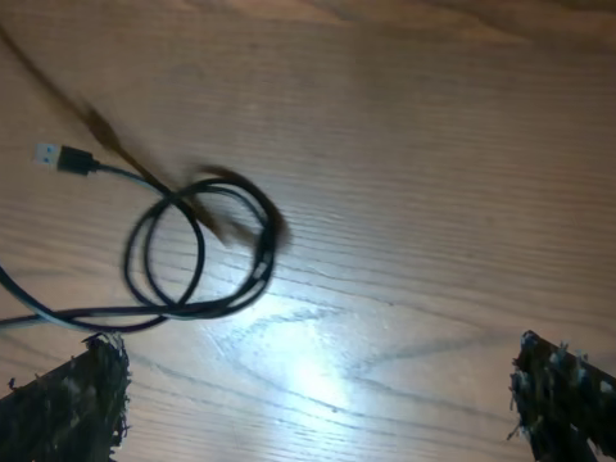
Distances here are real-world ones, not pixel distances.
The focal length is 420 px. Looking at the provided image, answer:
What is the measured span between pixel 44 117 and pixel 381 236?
237 mm

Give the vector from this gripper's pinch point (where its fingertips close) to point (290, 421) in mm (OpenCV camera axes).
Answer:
(-13, 107, 214)

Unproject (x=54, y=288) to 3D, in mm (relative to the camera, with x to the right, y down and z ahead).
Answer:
(-185, 42, 303)

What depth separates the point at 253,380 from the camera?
11.97 inches

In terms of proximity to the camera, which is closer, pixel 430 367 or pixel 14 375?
pixel 430 367

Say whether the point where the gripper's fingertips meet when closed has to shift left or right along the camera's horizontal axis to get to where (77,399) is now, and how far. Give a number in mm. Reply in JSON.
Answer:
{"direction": "left", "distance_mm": 45}

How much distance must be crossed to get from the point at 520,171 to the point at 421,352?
0.14m

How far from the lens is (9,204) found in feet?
0.96

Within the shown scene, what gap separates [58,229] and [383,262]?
0.23 meters

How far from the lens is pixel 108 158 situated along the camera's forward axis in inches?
10.94

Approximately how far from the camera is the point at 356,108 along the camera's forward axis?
256mm

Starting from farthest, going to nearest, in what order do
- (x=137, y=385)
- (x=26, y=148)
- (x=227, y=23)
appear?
(x=137, y=385)
(x=26, y=148)
(x=227, y=23)

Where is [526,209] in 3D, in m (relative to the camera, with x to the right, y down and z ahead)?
(0.137, -0.013, 0.258)

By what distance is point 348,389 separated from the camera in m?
0.30

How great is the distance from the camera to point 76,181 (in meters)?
0.28

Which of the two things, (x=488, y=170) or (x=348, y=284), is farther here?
(x=348, y=284)

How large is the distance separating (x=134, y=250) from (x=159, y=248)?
1.9cm

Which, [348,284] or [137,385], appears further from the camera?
[137,385]

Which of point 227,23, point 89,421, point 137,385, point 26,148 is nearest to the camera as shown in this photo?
point 89,421

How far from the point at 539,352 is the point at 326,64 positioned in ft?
0.69

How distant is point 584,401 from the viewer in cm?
7.1

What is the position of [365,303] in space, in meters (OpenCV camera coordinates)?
(0.039, 0.049, 0.282)

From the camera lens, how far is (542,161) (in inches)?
9.89

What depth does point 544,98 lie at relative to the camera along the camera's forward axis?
243 mm

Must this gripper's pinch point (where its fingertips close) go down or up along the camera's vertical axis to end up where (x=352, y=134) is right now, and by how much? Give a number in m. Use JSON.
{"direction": "up", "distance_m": 0.095}

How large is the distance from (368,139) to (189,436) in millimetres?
259

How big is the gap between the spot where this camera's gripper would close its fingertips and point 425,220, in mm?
191
